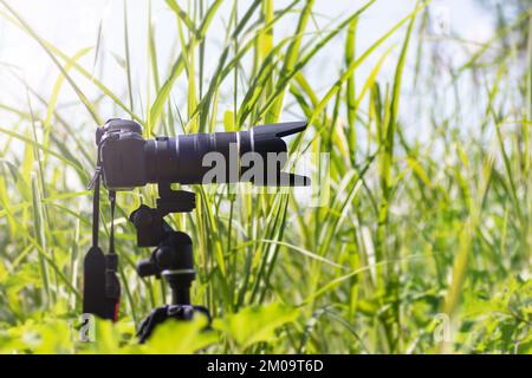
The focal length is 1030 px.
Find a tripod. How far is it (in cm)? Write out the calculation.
Pixel: (167, 256)
Edges: (163, 184), (170, 318)
Size in pixels = sqrt((170 - 163)^2 + (318 - 184)^2) = 134 px
True size: about 22.7 cm
Distance = focal length * true size / size in pixels = 1030 * 22.7 / 134 = 174.5 cm
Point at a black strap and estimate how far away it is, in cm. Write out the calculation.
Pixel: (99, 264)
Edges: (99, 145), (102, 318)
Size in pixels = sqrt((102 - 99)^2 + (318 - 145)^2) = 173 px
True size: about 27.6 cm
Distance = focal length * true size / size in pixels = 1030 * 27.6 / 173 = 164.3 cm
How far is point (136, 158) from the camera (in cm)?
167.0
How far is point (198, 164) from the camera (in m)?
1.69
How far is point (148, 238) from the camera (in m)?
1.76
